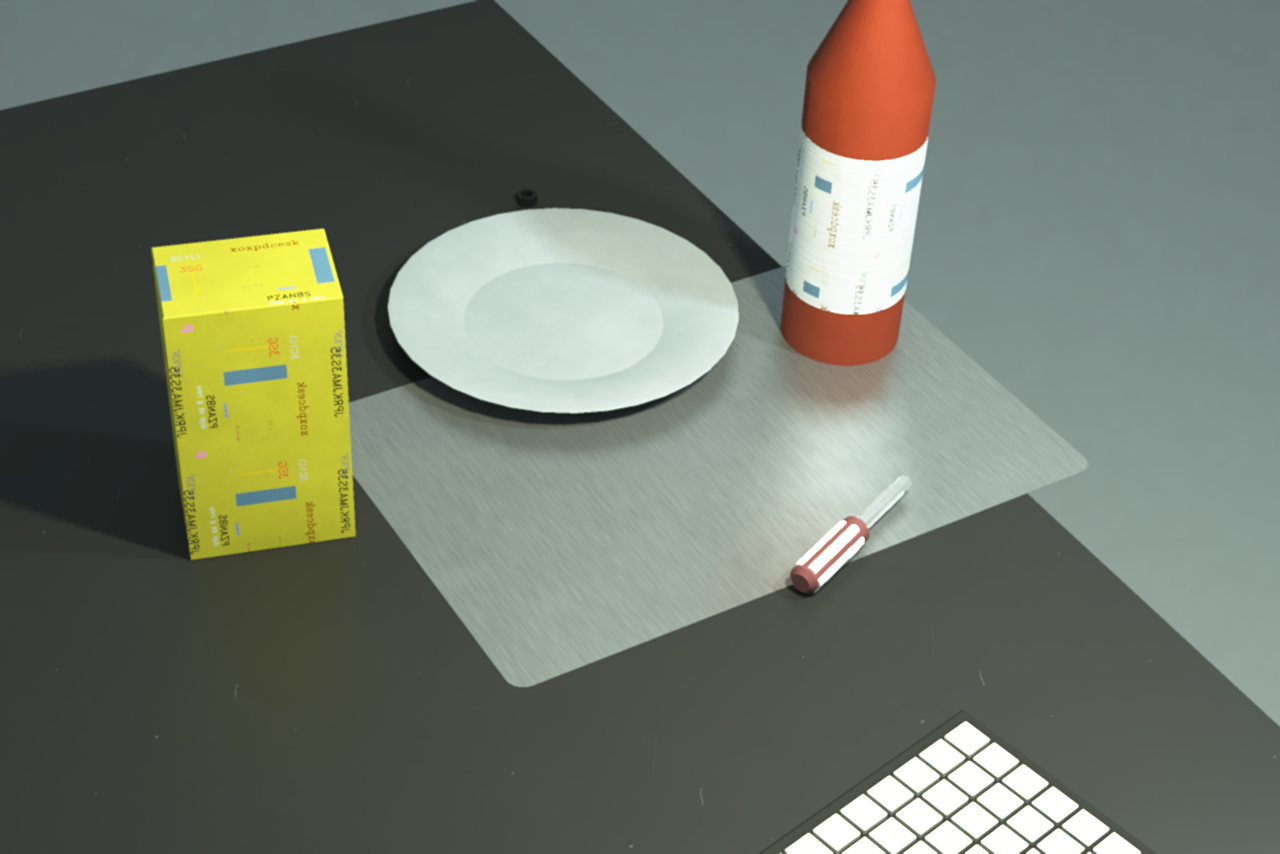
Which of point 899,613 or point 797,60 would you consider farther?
point 797,60

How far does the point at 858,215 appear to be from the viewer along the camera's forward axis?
128.4 cm

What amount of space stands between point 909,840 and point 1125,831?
0.108 m

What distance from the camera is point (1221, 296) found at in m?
2.548

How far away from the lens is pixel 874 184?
1.270m

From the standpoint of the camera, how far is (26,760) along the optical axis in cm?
107.1

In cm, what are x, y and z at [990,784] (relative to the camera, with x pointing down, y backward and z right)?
(17.7, -106.6, 17.3)

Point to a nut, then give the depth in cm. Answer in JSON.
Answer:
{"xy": [526, 197], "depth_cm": 147.7}

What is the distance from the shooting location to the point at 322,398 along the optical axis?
1.143 metres

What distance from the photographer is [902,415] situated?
1.317 m

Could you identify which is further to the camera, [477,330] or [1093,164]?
[1093,164]

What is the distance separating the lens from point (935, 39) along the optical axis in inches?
118.52

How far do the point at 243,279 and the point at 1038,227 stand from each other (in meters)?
1.691

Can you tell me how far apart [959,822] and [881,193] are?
0.403 m

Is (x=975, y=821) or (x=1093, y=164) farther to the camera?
(x=1093, y=164)

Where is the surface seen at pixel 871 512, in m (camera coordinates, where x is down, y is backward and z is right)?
(0.049, -1.224, 0.131)

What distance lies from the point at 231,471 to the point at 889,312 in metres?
0.427

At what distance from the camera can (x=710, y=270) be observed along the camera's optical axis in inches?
55.23

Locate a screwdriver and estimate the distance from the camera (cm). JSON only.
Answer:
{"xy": [843, 541], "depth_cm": 119.7}
